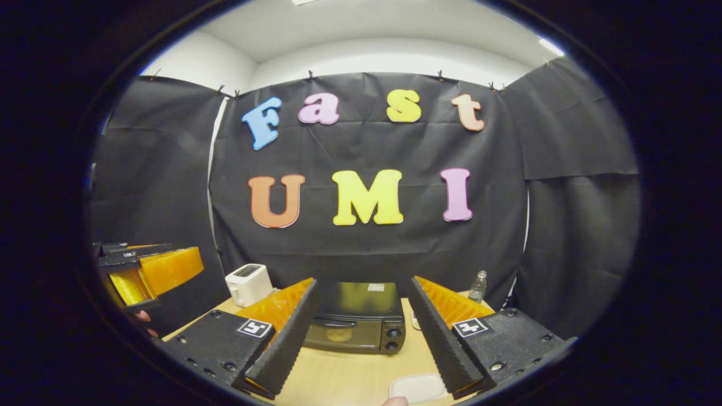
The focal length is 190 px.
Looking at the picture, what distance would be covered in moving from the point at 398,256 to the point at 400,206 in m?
0.280

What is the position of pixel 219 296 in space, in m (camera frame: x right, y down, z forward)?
(-0.789, 0.576, 0.667)

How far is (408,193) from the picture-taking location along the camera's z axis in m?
0.903

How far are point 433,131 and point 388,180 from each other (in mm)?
410

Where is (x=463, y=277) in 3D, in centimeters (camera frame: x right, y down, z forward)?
(55.2, 44.9, 80.7)

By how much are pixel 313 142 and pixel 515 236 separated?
1287 millimetres

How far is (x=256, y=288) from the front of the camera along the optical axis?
1.982ft

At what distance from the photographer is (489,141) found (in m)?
0.829

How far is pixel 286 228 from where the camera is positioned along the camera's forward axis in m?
0.887

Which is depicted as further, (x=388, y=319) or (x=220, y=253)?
(x=220, y=253)

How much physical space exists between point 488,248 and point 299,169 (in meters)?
1.122

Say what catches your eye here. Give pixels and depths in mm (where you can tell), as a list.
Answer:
- white flat dish (418, 388)
- table (343, 379)
- oven (355, 324): 351 mm

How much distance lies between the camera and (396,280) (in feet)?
2.800

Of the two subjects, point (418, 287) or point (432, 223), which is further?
point (432, 223)

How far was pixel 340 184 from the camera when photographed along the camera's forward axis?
93.3cm

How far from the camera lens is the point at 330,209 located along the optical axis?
3.023 ft

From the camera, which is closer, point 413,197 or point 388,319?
point 388,319

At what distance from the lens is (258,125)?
0.857 m
